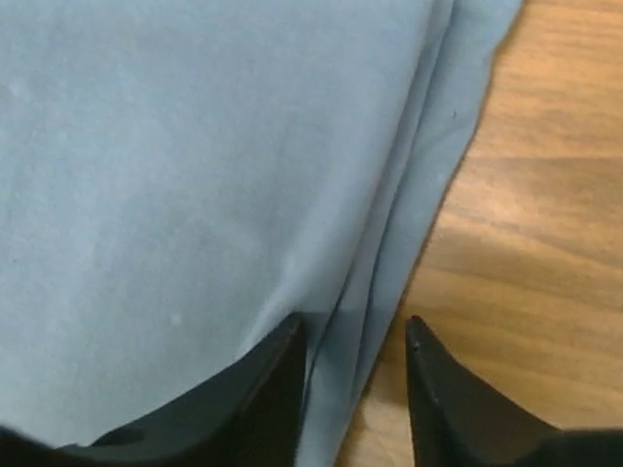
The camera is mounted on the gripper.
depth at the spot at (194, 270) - 0.162m
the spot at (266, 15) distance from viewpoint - 0.149m
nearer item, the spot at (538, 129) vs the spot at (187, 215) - The spot at (538, 129)
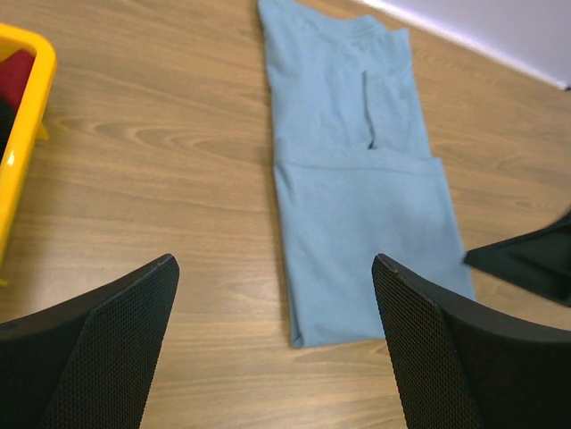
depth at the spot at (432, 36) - 0.604m
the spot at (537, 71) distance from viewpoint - 0.725m
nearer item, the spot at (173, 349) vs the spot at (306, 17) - The spot at (173, 349)
